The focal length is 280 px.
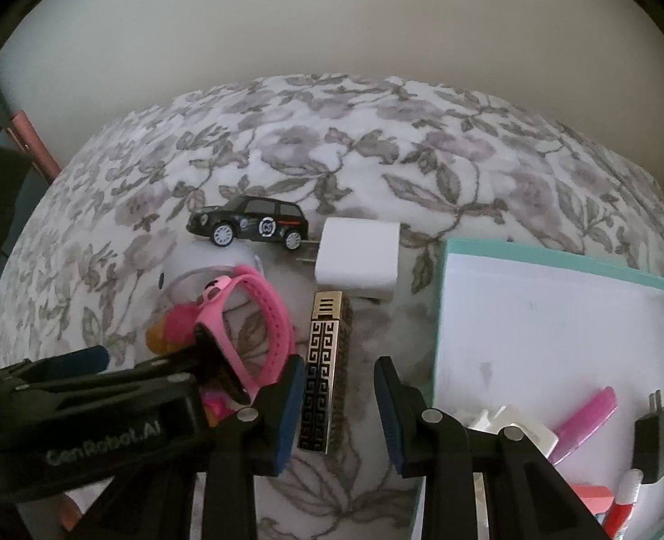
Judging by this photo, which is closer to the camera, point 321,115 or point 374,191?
point 374,191

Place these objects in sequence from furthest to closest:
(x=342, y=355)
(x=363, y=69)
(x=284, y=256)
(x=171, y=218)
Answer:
(x=363, y=69)
(x=171, y=218)
(x=284, y=256)
(x=342, y=355)

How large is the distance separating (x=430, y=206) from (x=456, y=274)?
0.057 m

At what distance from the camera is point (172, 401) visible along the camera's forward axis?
0.226ft

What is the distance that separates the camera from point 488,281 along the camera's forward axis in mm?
148

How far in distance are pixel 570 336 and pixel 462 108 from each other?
0.263m

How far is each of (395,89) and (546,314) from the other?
0.972 feet

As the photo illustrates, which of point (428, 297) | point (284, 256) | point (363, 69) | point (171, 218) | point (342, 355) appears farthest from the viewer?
point (363, 69)

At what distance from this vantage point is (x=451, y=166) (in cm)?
19.6

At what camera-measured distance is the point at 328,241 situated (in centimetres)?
14.9

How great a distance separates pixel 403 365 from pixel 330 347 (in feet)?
0.139

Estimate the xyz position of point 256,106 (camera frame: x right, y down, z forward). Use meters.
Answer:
(-0.096, -0.211, 0.303)

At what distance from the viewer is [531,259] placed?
132 millimetres

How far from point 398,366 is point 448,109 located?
276 millimetres

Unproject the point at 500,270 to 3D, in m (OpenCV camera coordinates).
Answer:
(0.101, -0.001, 0.145)

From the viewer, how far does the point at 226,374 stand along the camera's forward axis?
111mm

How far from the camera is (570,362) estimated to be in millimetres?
115

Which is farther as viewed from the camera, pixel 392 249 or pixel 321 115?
pixel 321 115

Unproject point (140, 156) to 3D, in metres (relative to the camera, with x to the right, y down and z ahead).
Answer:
(-0.273, -0.168, 0.304)

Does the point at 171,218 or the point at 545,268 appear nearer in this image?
the point at 545,268

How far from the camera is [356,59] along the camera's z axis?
1.070 ft

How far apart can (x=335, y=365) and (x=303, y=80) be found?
0.380 metres

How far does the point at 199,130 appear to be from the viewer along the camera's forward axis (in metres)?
0.297
